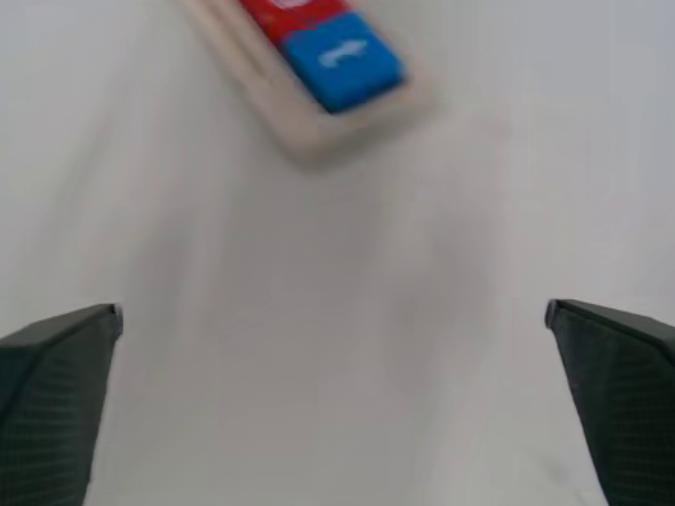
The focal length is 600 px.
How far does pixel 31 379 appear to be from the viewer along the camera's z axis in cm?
6.7

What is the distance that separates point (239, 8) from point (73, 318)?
153 mm

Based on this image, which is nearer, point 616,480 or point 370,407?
point 616,480

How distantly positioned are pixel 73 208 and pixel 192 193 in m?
0.037

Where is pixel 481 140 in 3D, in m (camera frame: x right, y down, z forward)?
(0.046, -0.036, 0.195)

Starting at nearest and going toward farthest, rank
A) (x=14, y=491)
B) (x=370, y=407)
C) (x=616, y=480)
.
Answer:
(x=14, y=491), (x=616, y=480), (x=370, y=407)

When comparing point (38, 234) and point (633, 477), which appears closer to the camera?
point (633, 477)

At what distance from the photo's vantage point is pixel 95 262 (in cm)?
17.5

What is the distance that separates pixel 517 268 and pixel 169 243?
10.3cm

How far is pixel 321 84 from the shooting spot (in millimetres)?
191

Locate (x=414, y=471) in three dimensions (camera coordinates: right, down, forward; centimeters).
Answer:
(1.9, 5.6, 15.1)

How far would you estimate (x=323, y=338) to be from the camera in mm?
167

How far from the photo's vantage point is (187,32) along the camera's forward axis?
0.213 meters

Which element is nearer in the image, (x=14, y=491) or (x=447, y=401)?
(x=14, y=491)

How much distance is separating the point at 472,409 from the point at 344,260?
55 mm

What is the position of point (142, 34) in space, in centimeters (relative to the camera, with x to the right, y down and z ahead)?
(-7.0, -7.9, 21.4)

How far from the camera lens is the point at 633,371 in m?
0.081

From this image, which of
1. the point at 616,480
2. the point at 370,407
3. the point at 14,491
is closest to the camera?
the point at 14,491

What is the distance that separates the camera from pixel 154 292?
172mm

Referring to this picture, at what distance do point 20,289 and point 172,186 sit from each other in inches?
2.12

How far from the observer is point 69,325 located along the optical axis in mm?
85

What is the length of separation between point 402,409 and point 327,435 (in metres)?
0.021

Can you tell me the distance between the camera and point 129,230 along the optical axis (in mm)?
181
